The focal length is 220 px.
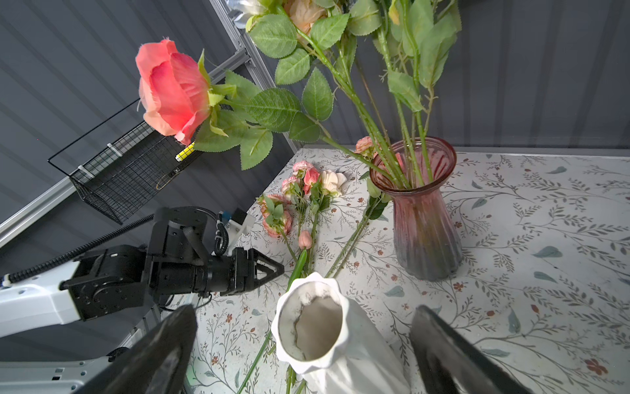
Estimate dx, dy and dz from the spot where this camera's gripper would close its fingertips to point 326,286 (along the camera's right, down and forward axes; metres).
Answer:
(0.022, 0.029, 0.105)

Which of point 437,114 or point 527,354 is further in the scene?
point 437,114

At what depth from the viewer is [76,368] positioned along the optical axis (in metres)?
0.336

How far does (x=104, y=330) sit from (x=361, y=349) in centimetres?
77.3

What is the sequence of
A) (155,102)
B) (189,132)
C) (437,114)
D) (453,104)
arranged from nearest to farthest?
(155,102)
(189,132)
(453,104)
(437,114)

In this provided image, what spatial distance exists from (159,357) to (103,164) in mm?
655

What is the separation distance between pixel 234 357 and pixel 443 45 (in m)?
0.572

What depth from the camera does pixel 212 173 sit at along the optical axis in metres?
0.744

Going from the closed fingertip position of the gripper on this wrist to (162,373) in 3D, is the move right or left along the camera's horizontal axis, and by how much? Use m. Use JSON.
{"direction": "left", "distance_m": 0.044}

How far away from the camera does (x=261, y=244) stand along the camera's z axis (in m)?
0.636

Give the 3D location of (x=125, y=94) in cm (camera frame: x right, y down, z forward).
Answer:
(-45.4, -23.4, 56.3)

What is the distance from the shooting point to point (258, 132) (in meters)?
0.243

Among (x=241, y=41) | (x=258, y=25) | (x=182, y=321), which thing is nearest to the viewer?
(x=182, y=321)

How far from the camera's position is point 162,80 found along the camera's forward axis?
6.80 inches

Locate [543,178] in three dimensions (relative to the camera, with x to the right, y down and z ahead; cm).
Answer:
(43.5, -2.3, 39.9)

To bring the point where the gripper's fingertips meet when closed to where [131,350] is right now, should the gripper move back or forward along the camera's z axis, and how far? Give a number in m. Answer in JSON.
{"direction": "back", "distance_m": 0.030}

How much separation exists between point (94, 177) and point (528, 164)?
3.106 ft

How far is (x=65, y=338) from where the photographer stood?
0.555 meters

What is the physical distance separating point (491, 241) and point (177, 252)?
0.496 meters

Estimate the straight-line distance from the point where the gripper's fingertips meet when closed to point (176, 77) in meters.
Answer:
0.188

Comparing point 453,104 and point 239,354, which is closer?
point 239,354

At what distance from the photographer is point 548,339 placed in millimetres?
273

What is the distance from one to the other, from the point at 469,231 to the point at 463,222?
0.83 inches

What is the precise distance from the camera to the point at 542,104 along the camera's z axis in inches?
16.23

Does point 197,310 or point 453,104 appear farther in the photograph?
point 197,310

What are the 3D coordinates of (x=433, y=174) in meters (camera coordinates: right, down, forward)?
(0.170, -0.022, 0.288)

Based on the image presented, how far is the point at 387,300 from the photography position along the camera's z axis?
1.265 ft
